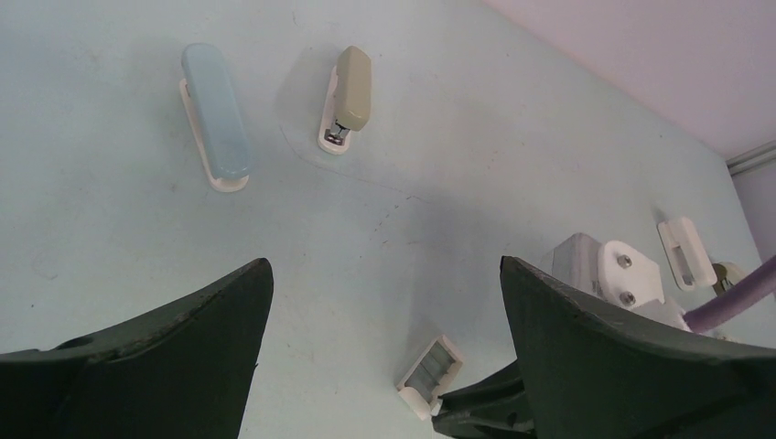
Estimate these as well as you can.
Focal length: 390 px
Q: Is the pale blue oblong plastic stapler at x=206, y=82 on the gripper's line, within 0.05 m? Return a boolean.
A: False
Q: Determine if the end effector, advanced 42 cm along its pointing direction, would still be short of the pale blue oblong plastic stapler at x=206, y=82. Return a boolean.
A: False
